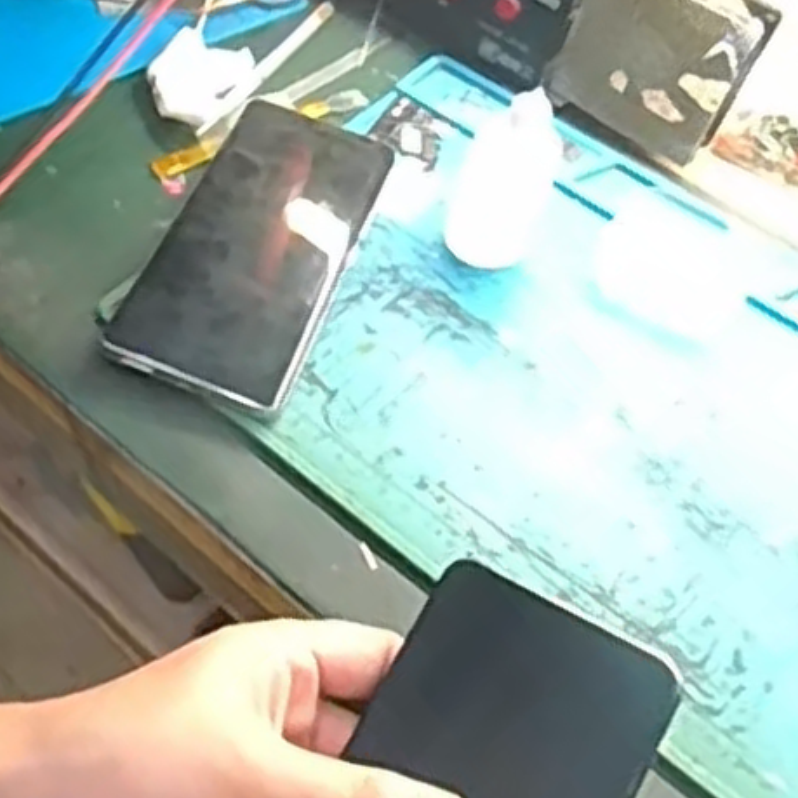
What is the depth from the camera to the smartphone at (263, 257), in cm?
48.9
